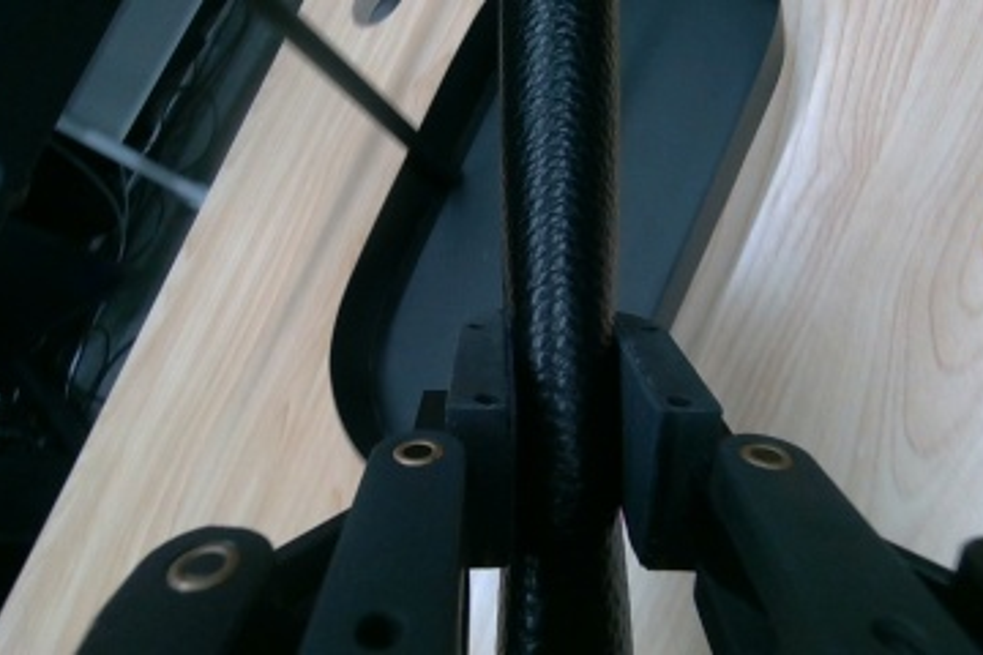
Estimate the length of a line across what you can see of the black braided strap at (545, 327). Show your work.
True size ≈ 1.6 cm
Opposite edges: (510, 327), (611, 327)
Size in pixels = 611 - 510 = 101 px
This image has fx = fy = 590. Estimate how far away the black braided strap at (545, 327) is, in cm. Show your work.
Distance = focal length × true size / size in pixels = 590 × 1.6 / 101 = 9.3 cm
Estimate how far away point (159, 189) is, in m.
1.650
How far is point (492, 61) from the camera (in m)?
0.327
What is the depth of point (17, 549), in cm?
110.4
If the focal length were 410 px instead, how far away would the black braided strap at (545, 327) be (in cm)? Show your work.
Distance = focal length × true size / size in pixels = 410 × 1.6 / 101 = 6.5 cm
